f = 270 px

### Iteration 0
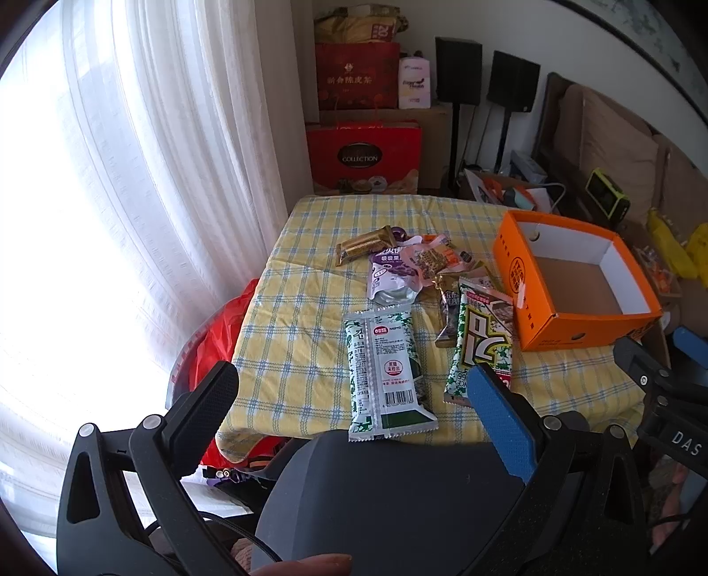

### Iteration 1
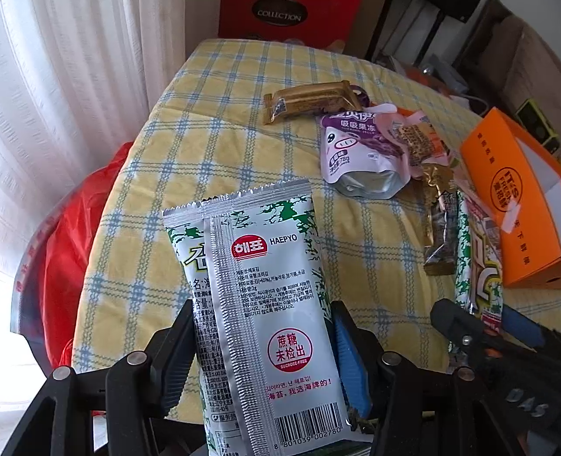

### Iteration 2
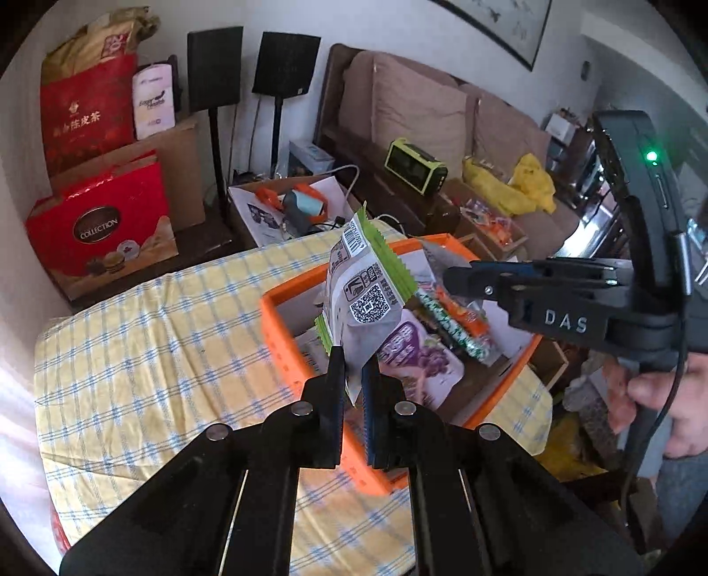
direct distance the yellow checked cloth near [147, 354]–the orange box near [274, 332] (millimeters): 157
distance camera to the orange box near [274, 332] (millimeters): 202
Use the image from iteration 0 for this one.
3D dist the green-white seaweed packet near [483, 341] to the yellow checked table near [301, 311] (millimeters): 210
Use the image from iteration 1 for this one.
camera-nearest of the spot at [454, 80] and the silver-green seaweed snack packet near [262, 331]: silver-green seaweed snack packet near [262, 331]
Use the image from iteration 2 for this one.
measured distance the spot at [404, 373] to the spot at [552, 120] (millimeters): 2909
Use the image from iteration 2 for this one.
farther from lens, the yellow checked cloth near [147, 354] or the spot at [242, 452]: yellow checked cloth near [147, 354]
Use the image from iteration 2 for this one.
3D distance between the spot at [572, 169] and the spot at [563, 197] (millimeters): 713
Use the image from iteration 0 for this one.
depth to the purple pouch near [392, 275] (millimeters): 314
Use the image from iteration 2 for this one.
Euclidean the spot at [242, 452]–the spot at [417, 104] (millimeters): 1045
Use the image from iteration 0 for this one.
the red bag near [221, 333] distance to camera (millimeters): 433
